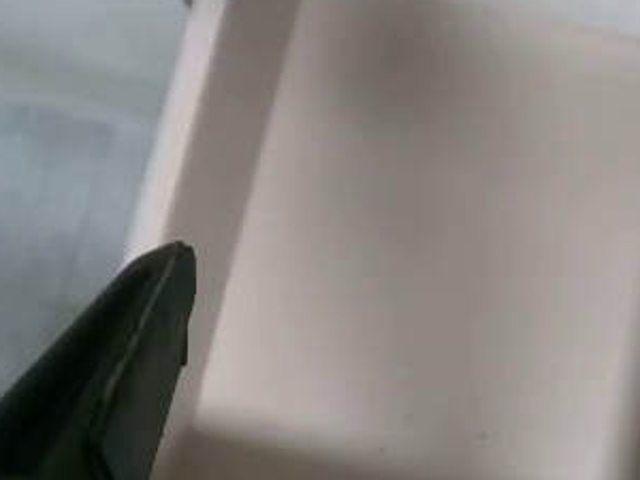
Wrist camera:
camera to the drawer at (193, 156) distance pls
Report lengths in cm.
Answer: ~40.5 cm
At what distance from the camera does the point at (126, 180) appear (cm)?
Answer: ~101.8 cm
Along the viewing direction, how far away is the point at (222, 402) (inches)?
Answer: ~20.6 in
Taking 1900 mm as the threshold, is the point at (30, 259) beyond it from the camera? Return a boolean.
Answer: false
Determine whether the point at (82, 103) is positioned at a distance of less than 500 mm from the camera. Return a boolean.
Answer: false
